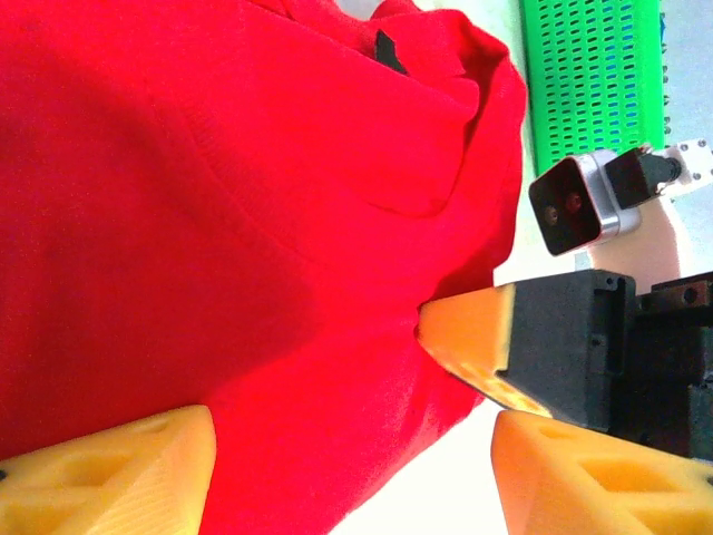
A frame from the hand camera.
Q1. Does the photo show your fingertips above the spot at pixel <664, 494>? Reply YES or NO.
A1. YES.

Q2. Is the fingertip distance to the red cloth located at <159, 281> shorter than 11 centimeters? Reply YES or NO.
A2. YES.

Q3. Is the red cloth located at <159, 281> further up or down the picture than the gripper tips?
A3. Up.

